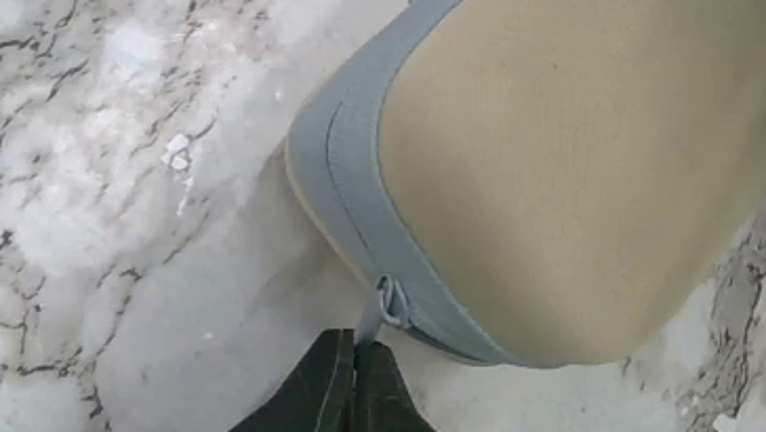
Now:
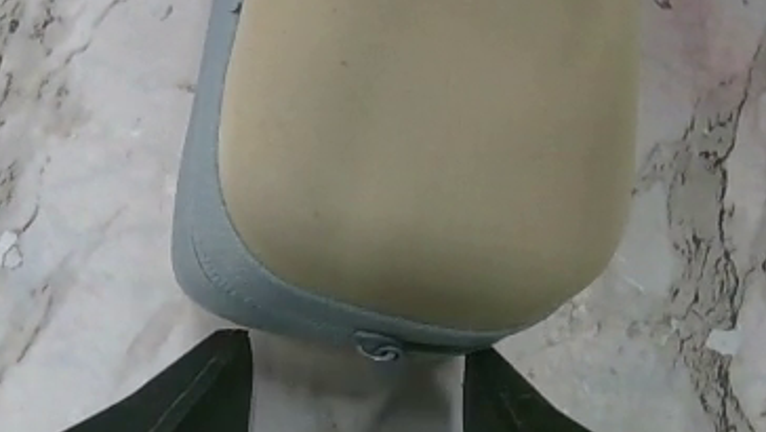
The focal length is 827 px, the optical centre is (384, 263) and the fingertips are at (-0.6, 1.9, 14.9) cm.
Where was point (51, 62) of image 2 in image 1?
out of view
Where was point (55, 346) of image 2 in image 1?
[202, 260]
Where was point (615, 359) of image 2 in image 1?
[647, 416]
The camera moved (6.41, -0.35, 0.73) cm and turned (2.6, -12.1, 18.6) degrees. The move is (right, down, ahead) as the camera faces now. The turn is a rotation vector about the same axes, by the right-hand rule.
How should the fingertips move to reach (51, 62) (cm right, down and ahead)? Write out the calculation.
Match in image 1: out of view, so can't triangulate
Estimated depth ≈ 17.3 cm
Right of the camera = (x - centre x) × depth / focal length = (51 - 384) × 17.3 / 827 = -7.0 cm
Down from the camera = (y - centre y) × depth / focal length = (62 - 263) × 17.3 / 827 = -4.2 cm
From the fingertips = (right, down, depth) - fingertips = (-7.0, -4.2, 17.3) - (-0.6, 1.9, 14.9) = (-6.4, -6.1, 2.4) cm
Is that point where the fingertips would close? no
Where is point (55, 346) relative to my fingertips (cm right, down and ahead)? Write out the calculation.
Match in image 1: (202, 260)
Lens distortion: small
Corrected for the turn = (202, 260) rotated by (-2.6, 12.1, -18.6) degrees = (391, 326)
Disparity in x = 391 - 55 = 336 px
Pixels from centre = 391 - 384 = 7 px
Depth = (focal length × move right - pixels from centre × move ahead) / disparity = (827 × 6.41 - 7 × 0.73) / 336 = (5301.07 - 5.11) / 336 = 5295.96 / 336 = 15.8 cm
Right of the camera = (x - centre x) × depth / focal length = (55 - 384) × 15.8 / 827 = -6.3 cm
Down from the camera = (y - centre y) × depth / focal length = (346 - 263) × 15.8 / 827 = 1.6 cm
From the fingertips = (right, down, depth) - fingertips = (-6.3, 1.6, 15.8) - (-0.6, 1.9, 14.9) = (-5.7, -0.3, 0.9) cm
Is that point where the fingertips would close? no
